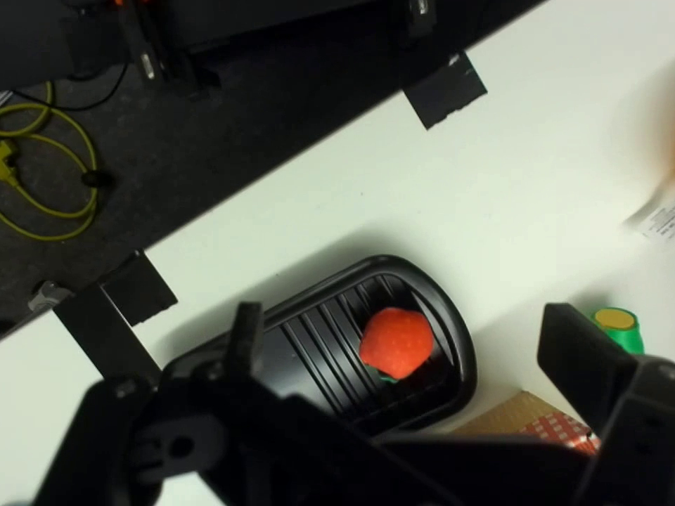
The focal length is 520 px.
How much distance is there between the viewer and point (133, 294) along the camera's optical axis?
42.1cm

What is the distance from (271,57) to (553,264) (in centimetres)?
88.1

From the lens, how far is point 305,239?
41.0 centimetres

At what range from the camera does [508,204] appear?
0.404 m

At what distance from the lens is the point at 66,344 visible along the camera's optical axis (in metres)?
0.435

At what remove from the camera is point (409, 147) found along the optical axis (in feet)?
1.279

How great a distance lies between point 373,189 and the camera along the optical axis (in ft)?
1.309

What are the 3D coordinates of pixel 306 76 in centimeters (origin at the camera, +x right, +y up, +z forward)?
(-6.9, 38.7, 113.2)

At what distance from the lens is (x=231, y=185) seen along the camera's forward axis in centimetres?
118.4

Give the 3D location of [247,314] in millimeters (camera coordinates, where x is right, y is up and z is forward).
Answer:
(-25, -17, 143)

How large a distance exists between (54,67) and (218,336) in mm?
273

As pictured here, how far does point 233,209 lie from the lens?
40.2 cm

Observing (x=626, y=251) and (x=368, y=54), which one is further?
(x=368, y=54)

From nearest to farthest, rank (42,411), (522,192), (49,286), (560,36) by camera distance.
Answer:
(560,36) < (522,192) < (42,411) < (49,286)

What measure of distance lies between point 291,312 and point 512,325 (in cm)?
18.3

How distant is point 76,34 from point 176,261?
0.707ft

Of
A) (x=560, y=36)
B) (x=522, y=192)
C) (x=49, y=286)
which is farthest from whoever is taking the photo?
(x=49, y=286)

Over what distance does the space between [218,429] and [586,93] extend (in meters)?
0.372

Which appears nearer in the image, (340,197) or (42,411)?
(340,197)

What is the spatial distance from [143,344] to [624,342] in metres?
0.379

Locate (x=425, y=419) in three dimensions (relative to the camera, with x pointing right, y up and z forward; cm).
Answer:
(7.0, -13.6, 42.5)

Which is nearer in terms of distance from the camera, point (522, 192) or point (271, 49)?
point (522, 192)

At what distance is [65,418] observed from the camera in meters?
0.458
